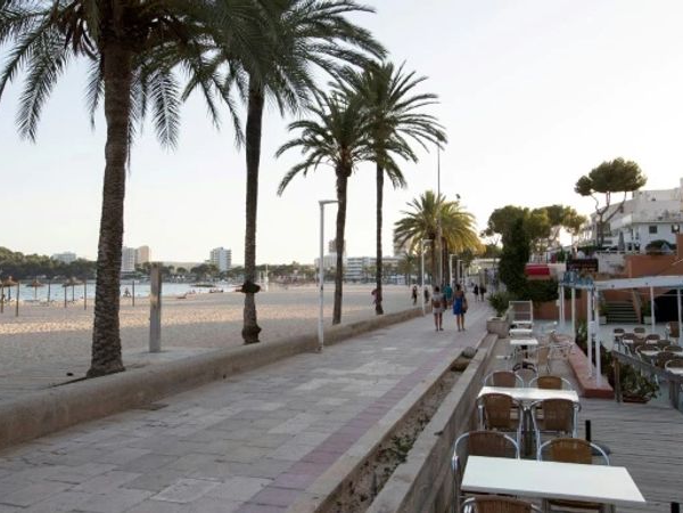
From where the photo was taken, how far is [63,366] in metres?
12.2

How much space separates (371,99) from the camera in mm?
18124

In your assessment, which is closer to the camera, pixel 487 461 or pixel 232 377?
pixel 487 461

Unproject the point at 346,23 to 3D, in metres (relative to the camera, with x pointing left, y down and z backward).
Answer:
(-0.12, -5.63, -14.63)

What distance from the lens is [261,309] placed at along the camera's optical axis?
40.6 meters

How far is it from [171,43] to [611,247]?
53.5 metres

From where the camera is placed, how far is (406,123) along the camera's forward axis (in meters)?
24.0

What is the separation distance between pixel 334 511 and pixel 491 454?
1.54 metres

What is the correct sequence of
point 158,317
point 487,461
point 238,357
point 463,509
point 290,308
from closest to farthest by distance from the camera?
point 463,509
point 487,461
point 238,357
point 158,317
point 290,308

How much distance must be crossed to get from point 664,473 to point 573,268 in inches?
313

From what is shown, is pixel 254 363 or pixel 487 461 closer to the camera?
pixel 487 461

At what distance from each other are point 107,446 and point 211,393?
2.97 m

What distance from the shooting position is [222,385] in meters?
9.62

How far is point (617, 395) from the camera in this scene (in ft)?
34.5

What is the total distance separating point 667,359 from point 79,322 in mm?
25366

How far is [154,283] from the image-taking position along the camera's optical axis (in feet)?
45.9

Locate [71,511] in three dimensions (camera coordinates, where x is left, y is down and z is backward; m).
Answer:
(1.92, 1.81, -4.24)

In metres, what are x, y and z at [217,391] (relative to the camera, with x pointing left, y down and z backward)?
(1.88, 2.04, -9.11)

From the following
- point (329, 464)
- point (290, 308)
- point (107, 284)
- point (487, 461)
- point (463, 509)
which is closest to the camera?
point (463, 509)

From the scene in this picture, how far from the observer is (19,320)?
97.3ft

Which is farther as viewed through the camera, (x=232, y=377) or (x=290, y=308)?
(x=290, y=308)

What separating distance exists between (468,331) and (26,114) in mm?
14954

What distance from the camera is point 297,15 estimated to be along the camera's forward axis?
14570mm
